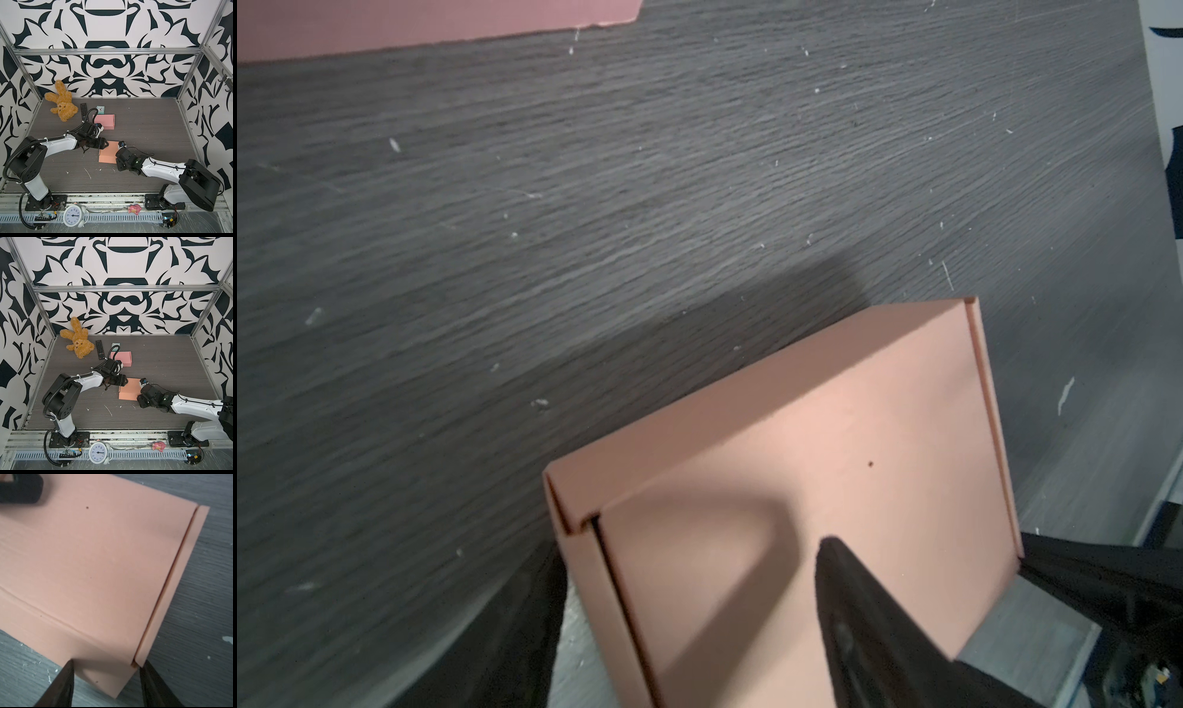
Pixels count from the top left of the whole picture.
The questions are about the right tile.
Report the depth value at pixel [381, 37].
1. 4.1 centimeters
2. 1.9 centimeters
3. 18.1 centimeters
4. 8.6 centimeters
4. 8.6 centimeters
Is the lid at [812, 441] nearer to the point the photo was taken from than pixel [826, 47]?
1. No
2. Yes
2. Yes
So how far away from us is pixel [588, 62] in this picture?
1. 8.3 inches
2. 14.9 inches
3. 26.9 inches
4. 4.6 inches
4. 4.6 inches
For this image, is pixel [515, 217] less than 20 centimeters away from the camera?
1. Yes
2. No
1. Yes
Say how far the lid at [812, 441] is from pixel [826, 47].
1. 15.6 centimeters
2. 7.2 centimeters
1. 15.6 centimeters
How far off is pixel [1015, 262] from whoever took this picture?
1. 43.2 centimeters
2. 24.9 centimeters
2. 24.9 centimeters
